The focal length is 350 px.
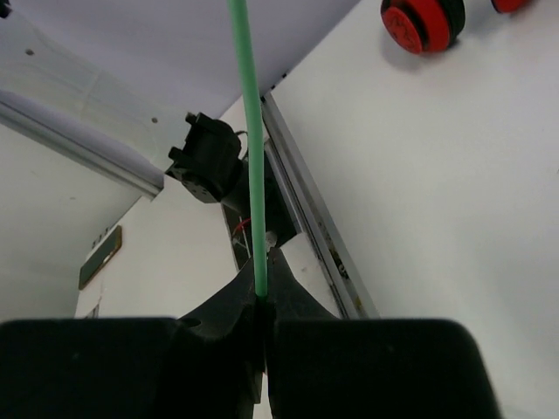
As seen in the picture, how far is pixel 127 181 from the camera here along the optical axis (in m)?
0.725

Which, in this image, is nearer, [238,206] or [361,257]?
[361,257]

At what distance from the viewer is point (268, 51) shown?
638 mm

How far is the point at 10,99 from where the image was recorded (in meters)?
0.569

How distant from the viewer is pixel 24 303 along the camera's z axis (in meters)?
0.955

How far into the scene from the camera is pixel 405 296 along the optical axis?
298mm

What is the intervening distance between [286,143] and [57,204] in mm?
599

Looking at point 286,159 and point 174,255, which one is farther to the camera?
point 174,255

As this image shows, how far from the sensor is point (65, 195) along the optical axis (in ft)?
2.569

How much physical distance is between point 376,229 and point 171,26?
490mm

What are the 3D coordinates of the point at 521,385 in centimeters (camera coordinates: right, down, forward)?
(15.6, 11.2, 22.1)

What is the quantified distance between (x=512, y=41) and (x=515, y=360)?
297 mm

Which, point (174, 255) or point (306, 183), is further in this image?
point (174, 255)

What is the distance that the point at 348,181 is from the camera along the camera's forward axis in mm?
404

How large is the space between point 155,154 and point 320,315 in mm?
338

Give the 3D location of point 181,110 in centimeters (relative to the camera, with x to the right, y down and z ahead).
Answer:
(-11.2, -11.4, 38.4)

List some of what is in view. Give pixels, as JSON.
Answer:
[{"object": "thin green cable", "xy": [249, 131]}]

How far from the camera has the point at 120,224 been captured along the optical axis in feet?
2.766
